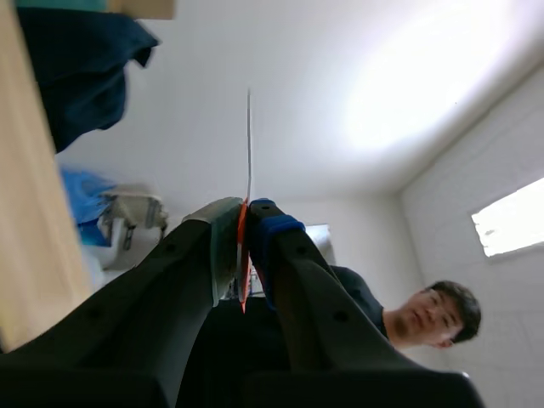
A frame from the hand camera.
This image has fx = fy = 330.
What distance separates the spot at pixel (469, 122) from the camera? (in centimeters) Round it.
That's 185cm.
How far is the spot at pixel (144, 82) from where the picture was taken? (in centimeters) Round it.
Its depth is about 131cm.
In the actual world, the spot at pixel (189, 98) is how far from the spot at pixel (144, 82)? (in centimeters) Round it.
roughly 19cm
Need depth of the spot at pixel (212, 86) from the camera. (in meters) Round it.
1.37m.
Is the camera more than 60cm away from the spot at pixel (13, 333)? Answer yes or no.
no
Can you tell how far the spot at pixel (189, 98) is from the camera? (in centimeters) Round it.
I'd estimate 142cm.
